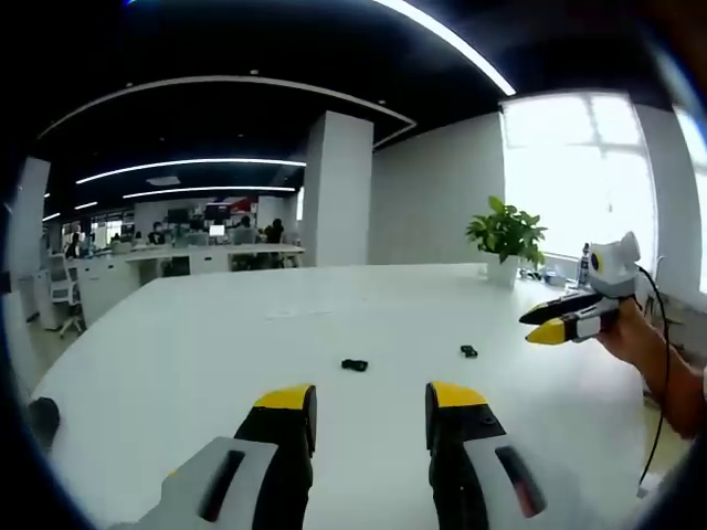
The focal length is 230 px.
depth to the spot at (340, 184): 2.64 m
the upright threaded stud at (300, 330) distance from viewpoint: Not found
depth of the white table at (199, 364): 0.22 m
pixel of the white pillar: (339, 190)
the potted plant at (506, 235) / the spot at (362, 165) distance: 2.39 m
